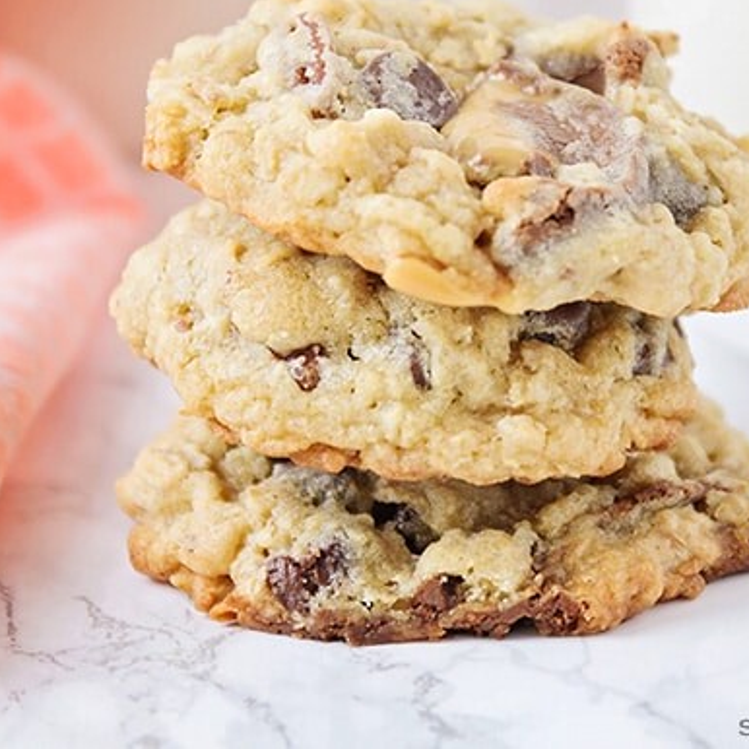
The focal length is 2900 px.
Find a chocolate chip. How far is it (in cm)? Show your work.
Position in the image: (408, 88)
Edge pixels: (365, 66), (455, 111)
Span in the image = √((455 − 365)² + (111 − 66)²) = 101 px
Physical span ≈ 1.1 cm
Depth = focal length × physical span / span in the image = 2900 × 1.1 / 101 = 31.6 cm
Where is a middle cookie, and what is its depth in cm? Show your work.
Position in the image: (396, 365)
Edge pixels: (111, 307), (682, 423)
Span in the image = √((682 − 111)² + (423 − 307)²) = 583 px
Physical span ≈ 6.3 cm
Depth = focal length × physical span / span in the image = 2900 × 6.3 / 583 = 31.3 cm
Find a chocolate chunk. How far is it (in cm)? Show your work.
Position in the image: (577, 130)
Edge pixels: (499, 107), (635, 146)
Span in the image = √((635 − 499)² + (146 − 107)²) = 141 px
Physical span ≈ 1.6 cm
Depth = focal length × physical span / span in the image = 2900 × 1.6 / 141 = 32.9 cm
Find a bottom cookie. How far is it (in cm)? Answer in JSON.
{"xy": [445, 536], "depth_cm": 31.9}
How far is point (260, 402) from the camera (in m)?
0.312
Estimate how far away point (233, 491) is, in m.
0.333
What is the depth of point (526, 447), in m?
0.308
